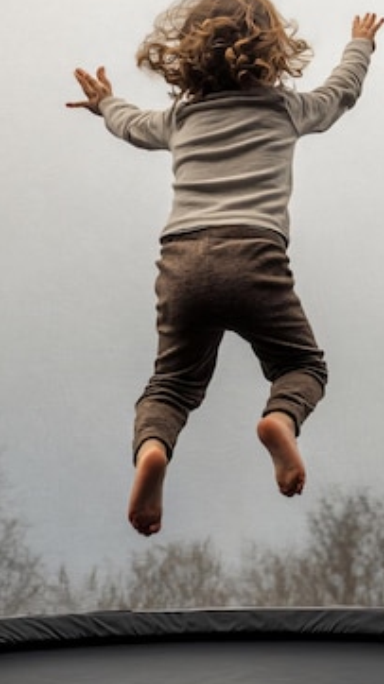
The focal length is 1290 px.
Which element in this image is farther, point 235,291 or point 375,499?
point 375,499

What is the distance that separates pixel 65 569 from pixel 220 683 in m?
1.31

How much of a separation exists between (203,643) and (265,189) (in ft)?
3.37

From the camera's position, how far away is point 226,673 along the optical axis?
2193mm

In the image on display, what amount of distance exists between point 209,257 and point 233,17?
1.32 feet

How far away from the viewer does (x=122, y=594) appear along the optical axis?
3369 millimetres

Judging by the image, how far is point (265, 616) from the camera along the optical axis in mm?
2733

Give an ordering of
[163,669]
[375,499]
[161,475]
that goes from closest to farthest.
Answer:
[161,475] → [163,669] → [375,499]

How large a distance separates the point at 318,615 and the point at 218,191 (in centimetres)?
107

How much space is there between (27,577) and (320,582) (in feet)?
2.49

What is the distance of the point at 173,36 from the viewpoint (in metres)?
2.16

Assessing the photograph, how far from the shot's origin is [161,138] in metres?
2.17

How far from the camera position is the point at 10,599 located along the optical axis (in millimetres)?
3372

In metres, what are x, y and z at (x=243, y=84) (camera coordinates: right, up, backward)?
(0.08, 0.42, -2.07)

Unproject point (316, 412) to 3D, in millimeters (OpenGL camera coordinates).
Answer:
(323, -183, -3341)

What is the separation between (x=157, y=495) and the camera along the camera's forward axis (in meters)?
1.87

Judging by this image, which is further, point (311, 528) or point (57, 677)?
point (311, 528)

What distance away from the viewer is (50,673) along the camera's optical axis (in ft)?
7.35

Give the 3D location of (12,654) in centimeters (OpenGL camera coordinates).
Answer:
(-34, -60, -250)

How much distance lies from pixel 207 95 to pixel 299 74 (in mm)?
157

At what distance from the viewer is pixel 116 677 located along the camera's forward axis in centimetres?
218

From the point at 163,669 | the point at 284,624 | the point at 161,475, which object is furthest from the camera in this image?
the point at 284,624
